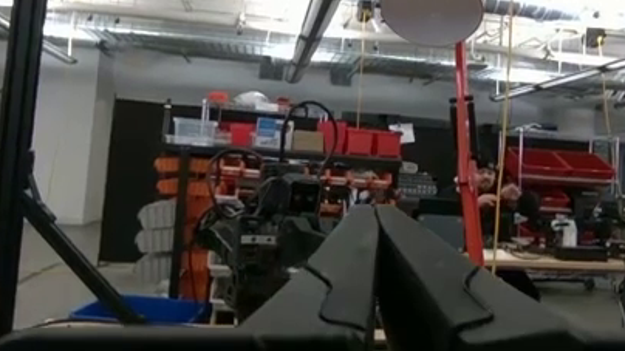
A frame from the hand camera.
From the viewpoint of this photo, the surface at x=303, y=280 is 0.07 metres away.
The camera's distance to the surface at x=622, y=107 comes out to 4.93 metres.
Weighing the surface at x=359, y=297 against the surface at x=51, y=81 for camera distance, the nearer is the surface at x=359, y=297.
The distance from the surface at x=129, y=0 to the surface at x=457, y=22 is 4.29 metres.
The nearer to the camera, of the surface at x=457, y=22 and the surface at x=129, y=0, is the surface at x=457, y=22.
